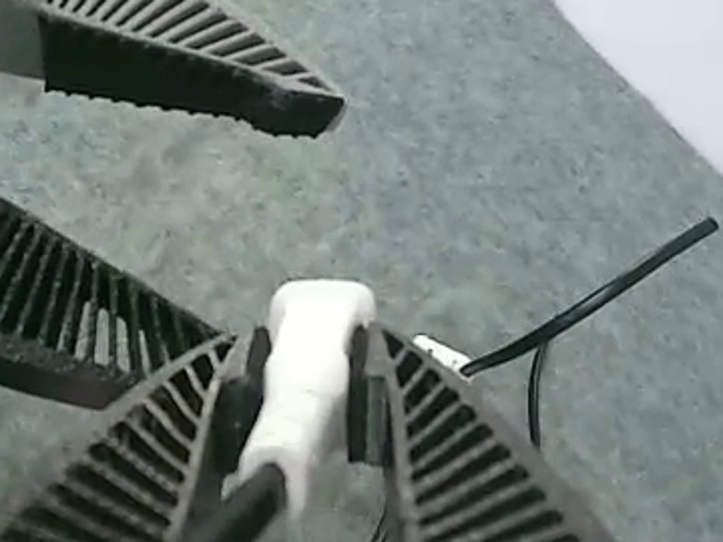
I'm wondering how far the spot at (396,360) is from the spot at (31,163). [mm] A rough figure will do.
344
For this photo, is the spot at (396,360) or the spot at (31,163) closer to the camera?
spot at (396,360)
Find which of the spot at (691,213) and the spot at (231,261) lies farther from the camera.
spot at (691,213)
